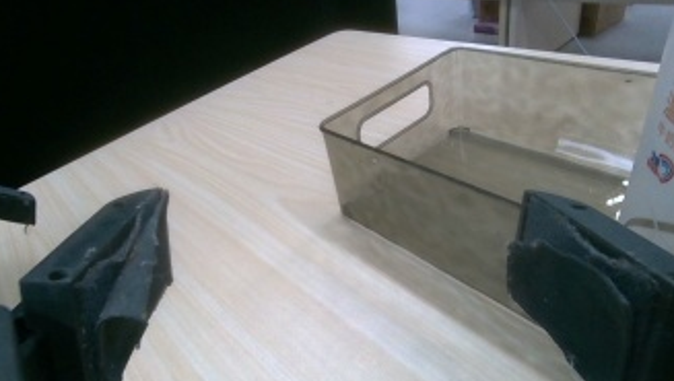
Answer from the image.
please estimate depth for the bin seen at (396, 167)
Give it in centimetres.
About 25.8 cm.
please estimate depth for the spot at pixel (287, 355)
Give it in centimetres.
About 25.5 cm.
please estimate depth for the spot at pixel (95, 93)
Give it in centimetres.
About 113.8 cm.
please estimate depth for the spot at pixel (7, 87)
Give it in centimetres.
About 98.3 cm.
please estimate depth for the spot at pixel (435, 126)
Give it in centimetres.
About 39.2 cm.
